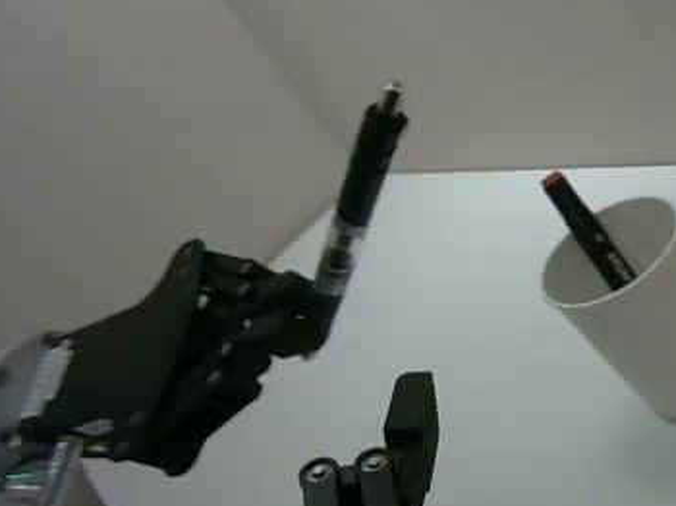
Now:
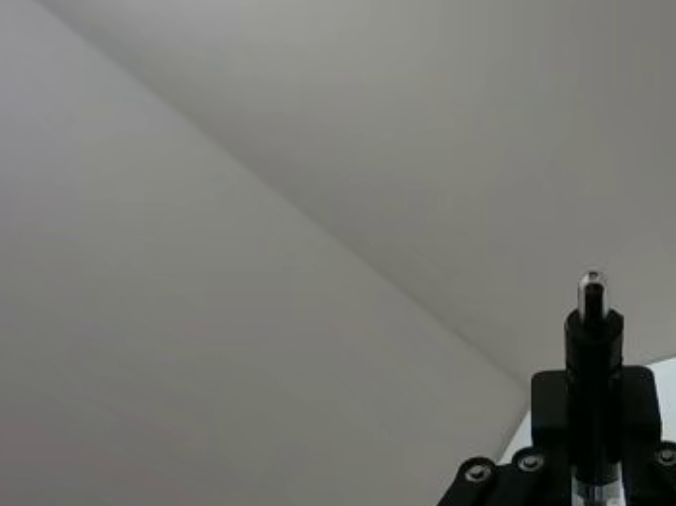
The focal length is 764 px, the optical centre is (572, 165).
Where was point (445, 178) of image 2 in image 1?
out of view
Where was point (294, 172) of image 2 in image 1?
out of view
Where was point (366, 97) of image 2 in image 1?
out of view
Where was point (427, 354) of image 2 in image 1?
[264, 107]
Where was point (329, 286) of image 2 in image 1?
[178, 15]
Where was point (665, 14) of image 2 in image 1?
out of view
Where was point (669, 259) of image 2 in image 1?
[506, 81]
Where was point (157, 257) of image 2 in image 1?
out of view
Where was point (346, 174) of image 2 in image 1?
out of view
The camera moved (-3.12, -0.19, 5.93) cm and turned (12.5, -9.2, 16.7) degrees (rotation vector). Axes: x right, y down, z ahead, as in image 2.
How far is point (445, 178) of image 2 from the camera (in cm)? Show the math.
In image 1: out of view, so can't triangulate
Estimated depth ~ 79.0 cm
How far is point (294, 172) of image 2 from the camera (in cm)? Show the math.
In image 1: out of view, so can't triangulate
Estimated depth ~ 95.9 cm
